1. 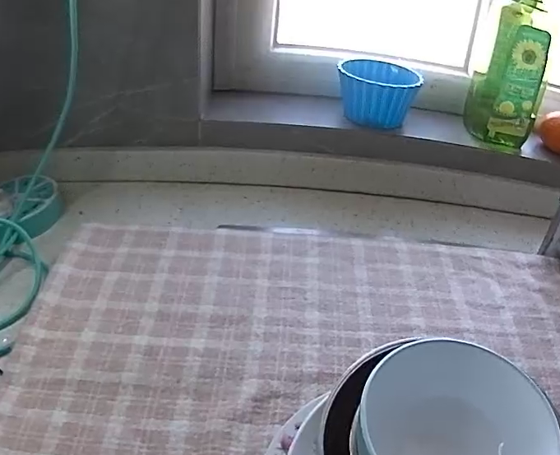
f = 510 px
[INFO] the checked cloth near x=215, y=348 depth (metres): 0.373
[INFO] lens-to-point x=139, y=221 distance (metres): 0.550
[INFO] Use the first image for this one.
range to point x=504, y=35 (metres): 0.523
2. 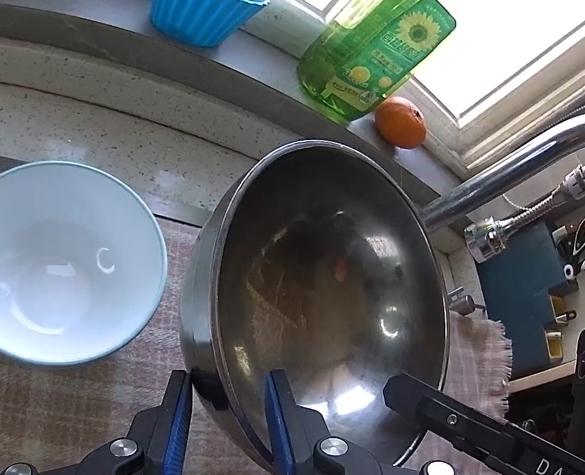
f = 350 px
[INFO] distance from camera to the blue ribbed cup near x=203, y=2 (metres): 0.228
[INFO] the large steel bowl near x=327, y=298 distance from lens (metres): 0.162
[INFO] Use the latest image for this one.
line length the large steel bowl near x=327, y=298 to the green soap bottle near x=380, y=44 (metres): 0.248
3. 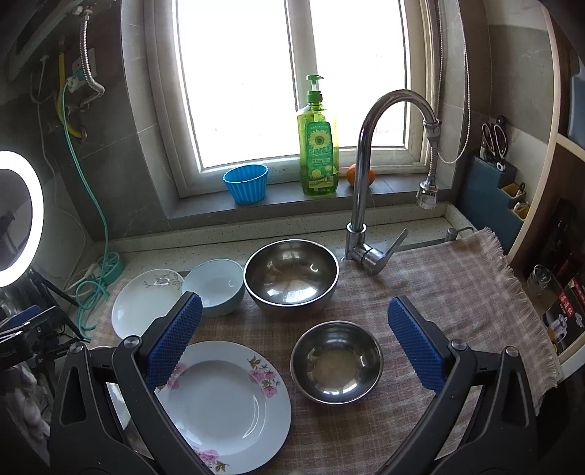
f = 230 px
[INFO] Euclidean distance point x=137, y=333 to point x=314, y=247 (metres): 0.342
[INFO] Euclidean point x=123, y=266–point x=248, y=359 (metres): 0.497
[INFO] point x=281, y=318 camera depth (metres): 0.311
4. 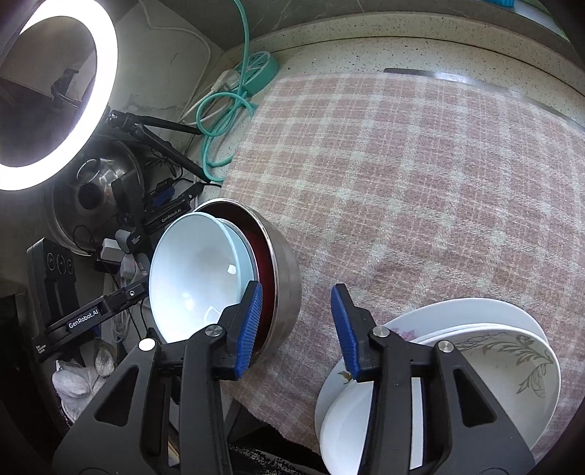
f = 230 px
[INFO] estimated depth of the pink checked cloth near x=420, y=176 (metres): 0.161
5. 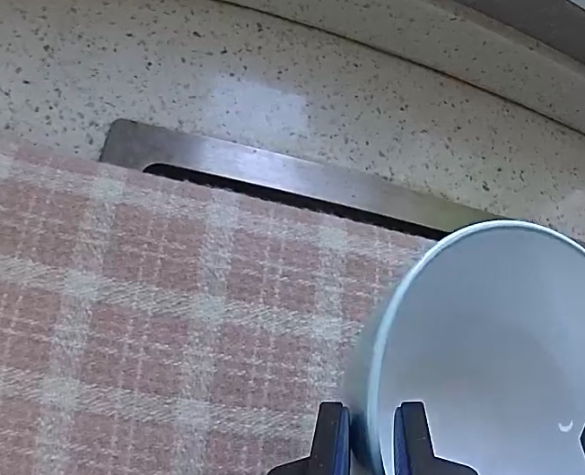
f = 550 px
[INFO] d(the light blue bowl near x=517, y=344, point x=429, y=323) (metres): 0.028
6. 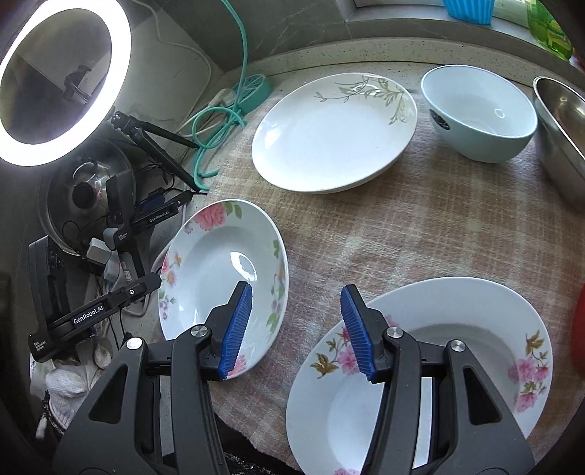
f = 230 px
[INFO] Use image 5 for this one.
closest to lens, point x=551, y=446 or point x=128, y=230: point x=551, y=446
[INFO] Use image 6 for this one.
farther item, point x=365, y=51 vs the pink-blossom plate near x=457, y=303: point x=365, y=51
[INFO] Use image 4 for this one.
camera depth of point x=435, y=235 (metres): 0.148
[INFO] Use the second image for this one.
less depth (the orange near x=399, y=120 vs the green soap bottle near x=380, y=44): green soap bottle
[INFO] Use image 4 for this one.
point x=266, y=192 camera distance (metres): 0.240
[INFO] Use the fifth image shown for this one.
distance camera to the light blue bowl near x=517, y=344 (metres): 0.146
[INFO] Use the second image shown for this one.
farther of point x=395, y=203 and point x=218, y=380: point x=395, y=203
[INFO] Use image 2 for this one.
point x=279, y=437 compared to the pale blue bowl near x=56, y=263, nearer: point x=279, y=437
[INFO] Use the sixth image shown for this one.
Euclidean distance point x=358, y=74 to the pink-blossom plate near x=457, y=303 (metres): 0.254
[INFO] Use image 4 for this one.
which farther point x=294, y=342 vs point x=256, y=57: point x=256, y=57
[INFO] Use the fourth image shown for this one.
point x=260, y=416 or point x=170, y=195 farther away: point x=170, y=195
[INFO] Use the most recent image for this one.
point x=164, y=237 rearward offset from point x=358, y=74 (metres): 0.144
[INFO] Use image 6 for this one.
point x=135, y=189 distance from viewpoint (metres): 0.477
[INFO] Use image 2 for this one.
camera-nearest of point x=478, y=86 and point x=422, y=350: point x=422, y=350
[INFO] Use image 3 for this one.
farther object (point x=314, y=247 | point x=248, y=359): point x=314, y=247
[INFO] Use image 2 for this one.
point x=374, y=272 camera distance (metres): 0.169
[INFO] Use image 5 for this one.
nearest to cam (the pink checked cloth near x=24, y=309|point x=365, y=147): pink checked cloth near x=24, y=309
